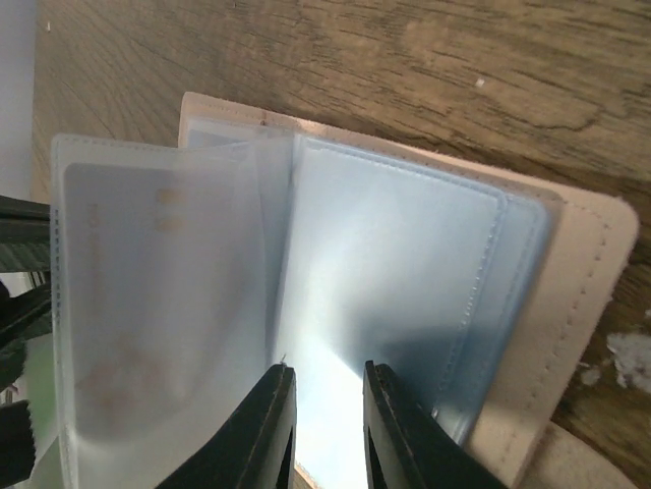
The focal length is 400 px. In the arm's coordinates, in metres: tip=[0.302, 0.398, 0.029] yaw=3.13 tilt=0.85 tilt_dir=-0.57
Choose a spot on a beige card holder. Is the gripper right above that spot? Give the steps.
Beige card holder: pixel (595, 233)
Where the gripper would land: (364, 374)
Error right in the picture ~ 0.051 m
Error up in the picture ~ 0.038 m
Picture right, in the arm's axes = (cos(yaw), sin(yaw)) = (cos(3.13), sin(3.13)) = (-1.000, 0.012)
Picture up, in the arm's axes = (-sin(yaw), cos(yaw)) = (-0.012, -1.000)
Move = error right * picture right + error up * picture up = 0.051 * (-1.000, 0.012) + 0.038 * (-0.012, -1.000) = (-0.051, -0.037) m
Goal = tip + move = (0.302, 0.398) + (-0.051, -0.037) = (0.251, 0.361) m
Length of the move = sqrt((-0.051)**2 + (-0.037)**2) = 0.063 m
Lined up (within 0.02 m)? 0.063 >= 0.02, so no
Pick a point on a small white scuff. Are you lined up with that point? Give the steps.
Small white scuff: pixel (632, 348)
Where the gripper would land: (364, 374)
Error right in the picture ~ 0.056 m
Error up in the picture ~ 0.019 m
Picture right, in the arm's axes = (cos(yaw), sin(yaw)) = (cos(3.13), sin(3.13)) = (-1.000, 0.012)
Picture up, in the arm's axes = (-sin(yaw), cos(yaw)) = (-0.012, -1.000)
Move = error right * picture right + error up * picture up = 0.056 * (-1.000, 0.012) + 0.019 * (-0.012, -1.000) = (-0.056, -0.018) m
Goal = tip + move = (0.302, 0.398) + (-0.056, -0.018) = (0.246, 0.380) m
Length of the move = sqrt((-0.056)**2 + (-0.018)**2) = 0.059 m
Lined up (within 0.02 m)? 0.059 >= 0.02, so no
